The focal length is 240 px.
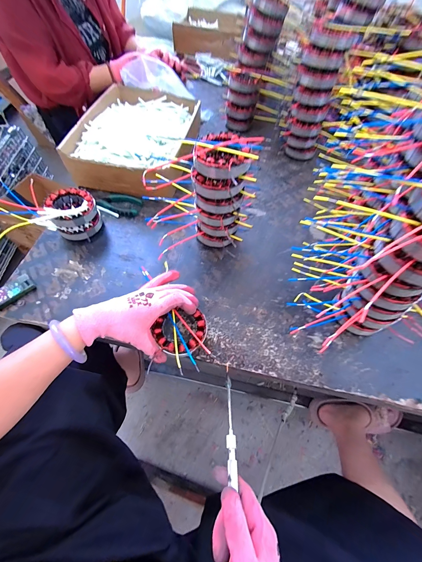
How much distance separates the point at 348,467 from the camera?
0.517 metres

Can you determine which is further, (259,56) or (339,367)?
(259,56)

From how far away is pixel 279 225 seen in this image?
0.550m

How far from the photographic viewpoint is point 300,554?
34.2 cm

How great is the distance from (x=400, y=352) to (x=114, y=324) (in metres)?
0.466

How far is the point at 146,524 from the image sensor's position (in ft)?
1.161

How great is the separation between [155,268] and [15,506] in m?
0.374

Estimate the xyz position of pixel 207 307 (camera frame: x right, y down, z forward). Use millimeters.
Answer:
(-7, 49, 439)

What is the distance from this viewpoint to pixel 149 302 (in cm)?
34.9

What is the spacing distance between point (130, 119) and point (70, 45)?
15.64 inches

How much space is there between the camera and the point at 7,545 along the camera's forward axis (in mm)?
286

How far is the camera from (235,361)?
1.288ft

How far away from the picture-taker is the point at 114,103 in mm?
602

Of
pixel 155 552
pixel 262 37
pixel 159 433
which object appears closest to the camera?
pixel 155 552

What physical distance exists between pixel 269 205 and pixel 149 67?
47.5cm

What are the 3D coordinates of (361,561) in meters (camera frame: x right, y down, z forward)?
(0.206, 0.385, 0.330)

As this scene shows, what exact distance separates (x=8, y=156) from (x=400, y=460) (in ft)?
5.980

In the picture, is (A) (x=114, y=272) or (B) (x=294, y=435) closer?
(A) (x=114, y=272)

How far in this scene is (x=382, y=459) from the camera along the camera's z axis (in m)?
0.787

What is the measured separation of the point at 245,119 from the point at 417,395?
76.2 cm

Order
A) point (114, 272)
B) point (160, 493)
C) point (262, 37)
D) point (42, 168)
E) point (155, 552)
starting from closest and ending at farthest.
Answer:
point (155, 552) → point (114, 272) → point (262, 37) → point (160, 493) → point (42, 168)

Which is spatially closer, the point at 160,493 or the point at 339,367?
the point at 339,367

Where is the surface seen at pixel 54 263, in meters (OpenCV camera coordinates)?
(-0.301, -0.035, 0.463)
